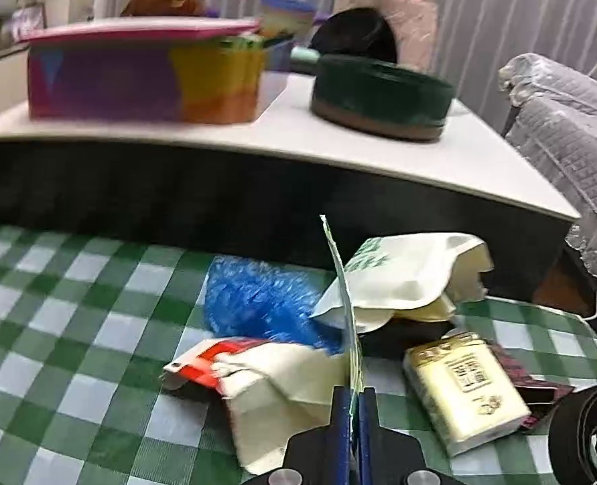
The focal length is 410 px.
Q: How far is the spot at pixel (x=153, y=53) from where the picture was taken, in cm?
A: Around 29.8 centimeters.
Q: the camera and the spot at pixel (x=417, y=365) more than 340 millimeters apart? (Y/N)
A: N
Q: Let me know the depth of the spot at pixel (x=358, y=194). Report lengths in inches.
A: That's 12.2 inches.
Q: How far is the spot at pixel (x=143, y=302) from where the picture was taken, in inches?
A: That's 11.4 inches.
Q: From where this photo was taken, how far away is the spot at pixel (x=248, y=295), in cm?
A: 25.9 centimeters.
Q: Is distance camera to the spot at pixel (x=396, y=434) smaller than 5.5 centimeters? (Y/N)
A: N
